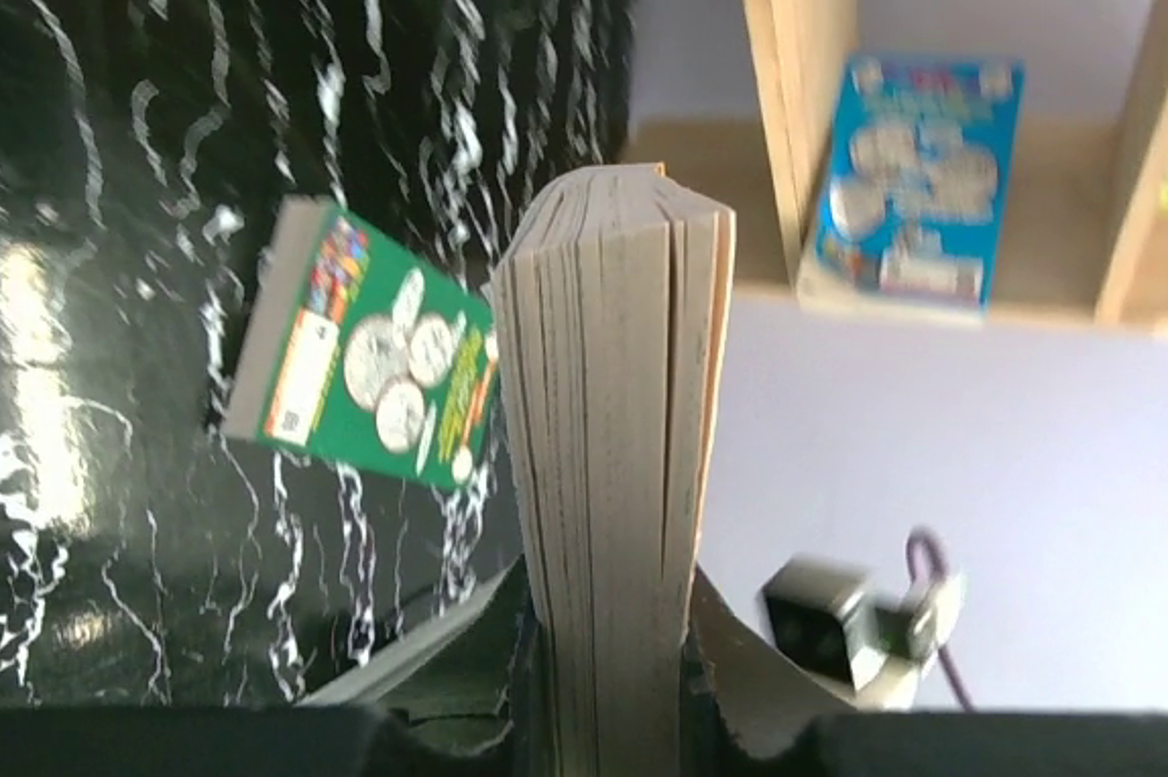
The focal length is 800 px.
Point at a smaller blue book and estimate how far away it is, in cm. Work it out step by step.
Pixel: (924, 133)
Endpoints: (831, 160), (1005, 188)
Size in the image = sqrt((1005 - 831)^2 + (188 - 160)^2) = 176 px
Real size ≈ 12.3 cm
Depth = focal length * real size / size in the image = 800 * 12.3 / 176 = 55.9 cm
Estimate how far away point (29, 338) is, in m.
0.317
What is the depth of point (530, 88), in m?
0.604
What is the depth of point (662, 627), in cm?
9.5
